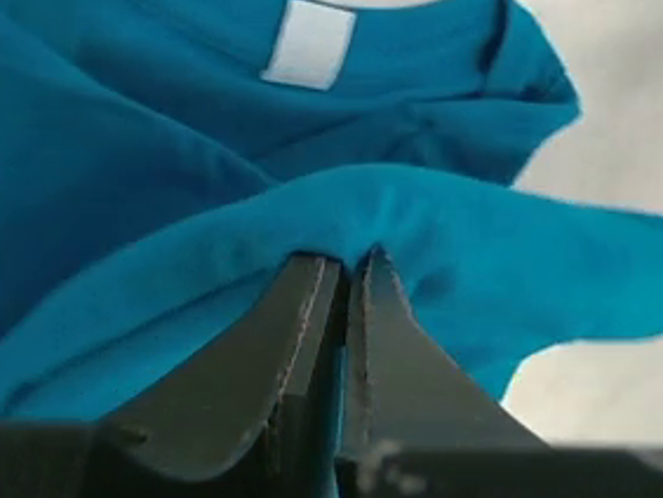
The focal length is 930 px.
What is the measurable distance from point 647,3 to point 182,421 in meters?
0.359

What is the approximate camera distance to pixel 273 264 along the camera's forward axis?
0.492 feet

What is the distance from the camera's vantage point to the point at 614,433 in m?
0.535

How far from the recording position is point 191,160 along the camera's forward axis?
0.756ft

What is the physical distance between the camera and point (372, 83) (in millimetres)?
275

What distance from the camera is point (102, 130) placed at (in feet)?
0.694

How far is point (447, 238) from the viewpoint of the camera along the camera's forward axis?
161 millimetres

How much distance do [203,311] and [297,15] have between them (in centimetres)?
11.5

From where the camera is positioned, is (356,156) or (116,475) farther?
(356,156)

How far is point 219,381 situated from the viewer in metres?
0.089

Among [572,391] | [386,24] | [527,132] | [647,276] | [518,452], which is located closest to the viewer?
[518,452]

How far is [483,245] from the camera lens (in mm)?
168

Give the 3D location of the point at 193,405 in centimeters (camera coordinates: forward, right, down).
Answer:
(8.3, -1.2, 1.4)

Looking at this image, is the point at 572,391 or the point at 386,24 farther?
the point at 572,391

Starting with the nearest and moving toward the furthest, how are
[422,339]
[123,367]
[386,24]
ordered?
[422,339] → [123,367] → [386,24]

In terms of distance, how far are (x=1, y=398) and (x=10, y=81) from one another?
6.5 cm

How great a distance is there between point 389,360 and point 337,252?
4.4cm

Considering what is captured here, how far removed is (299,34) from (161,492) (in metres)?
0.219

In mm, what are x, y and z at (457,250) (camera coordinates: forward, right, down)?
(165, 23, 0)

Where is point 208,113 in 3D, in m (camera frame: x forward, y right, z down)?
(0.237, -0.032, -0.035)

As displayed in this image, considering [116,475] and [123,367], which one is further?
[123,367]

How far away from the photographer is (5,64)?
19.1cm

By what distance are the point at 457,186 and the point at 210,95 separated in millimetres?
95
